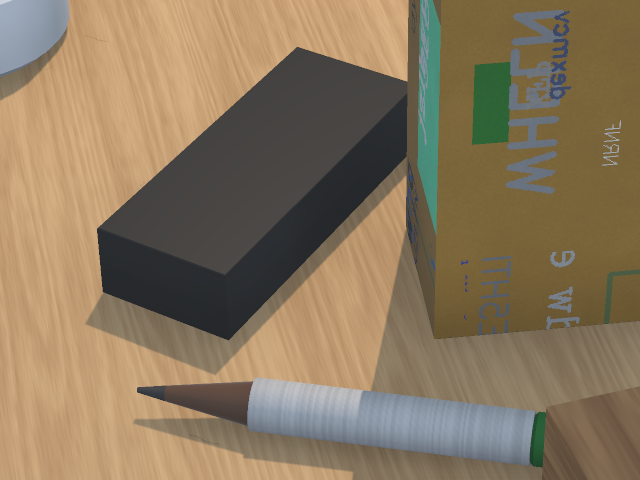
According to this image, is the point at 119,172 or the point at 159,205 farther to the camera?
the point at 119,172

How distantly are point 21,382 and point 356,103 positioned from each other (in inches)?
5.78

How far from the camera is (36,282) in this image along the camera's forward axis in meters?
0.704

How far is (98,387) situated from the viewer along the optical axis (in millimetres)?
665

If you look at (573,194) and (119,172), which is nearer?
(573,194)

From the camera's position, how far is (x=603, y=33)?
62.0cm

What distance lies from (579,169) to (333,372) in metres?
0.093

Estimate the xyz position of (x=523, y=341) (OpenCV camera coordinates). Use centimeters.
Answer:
(6.0, 3.0, 67.8)

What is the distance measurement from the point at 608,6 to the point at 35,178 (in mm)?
220

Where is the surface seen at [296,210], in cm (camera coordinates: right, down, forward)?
(-0.7, -0.9, 69.3)

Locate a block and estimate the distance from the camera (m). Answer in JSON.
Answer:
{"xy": [256, 193], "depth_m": 0.697}

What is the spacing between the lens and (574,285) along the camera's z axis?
673 millimetres

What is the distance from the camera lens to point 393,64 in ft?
2.616

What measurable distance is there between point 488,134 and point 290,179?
88 mm

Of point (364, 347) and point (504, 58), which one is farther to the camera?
point (364, 347)

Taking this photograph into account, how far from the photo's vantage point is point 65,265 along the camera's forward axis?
2.331 ft

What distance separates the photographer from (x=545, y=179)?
64.7 cm

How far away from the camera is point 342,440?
2.096 ft
